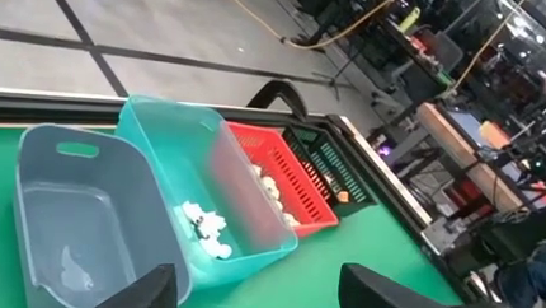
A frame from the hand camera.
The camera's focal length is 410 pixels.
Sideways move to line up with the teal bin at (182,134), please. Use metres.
left 0.055
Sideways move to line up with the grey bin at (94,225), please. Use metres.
left 0.117
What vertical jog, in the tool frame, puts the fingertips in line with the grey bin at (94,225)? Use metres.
down 0.072
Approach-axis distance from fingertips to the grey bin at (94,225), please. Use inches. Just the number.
8.8
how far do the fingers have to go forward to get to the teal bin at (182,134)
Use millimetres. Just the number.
369
